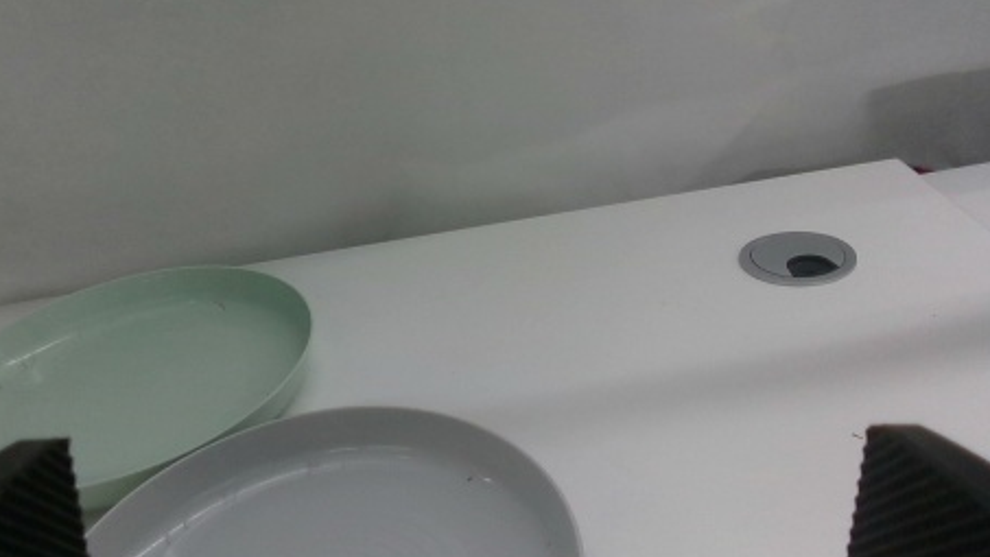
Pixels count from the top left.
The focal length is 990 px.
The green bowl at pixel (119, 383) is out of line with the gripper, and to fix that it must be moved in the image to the right.
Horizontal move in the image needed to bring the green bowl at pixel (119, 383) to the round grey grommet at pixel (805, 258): right.
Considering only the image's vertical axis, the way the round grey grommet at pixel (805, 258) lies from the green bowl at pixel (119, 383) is up.
